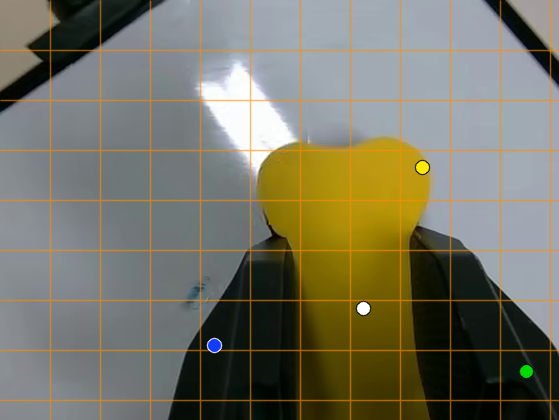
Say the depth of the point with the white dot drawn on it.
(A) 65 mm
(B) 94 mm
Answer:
B
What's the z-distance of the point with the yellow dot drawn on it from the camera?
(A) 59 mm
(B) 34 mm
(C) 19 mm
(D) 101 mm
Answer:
D
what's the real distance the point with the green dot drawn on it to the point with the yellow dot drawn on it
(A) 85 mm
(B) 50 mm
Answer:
B
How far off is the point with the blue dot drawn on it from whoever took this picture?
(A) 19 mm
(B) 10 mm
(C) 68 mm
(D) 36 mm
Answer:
C
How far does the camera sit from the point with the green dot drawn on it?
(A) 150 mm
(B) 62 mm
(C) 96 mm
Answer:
B
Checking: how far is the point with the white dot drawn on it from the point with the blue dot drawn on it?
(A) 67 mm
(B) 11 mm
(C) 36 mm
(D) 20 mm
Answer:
C
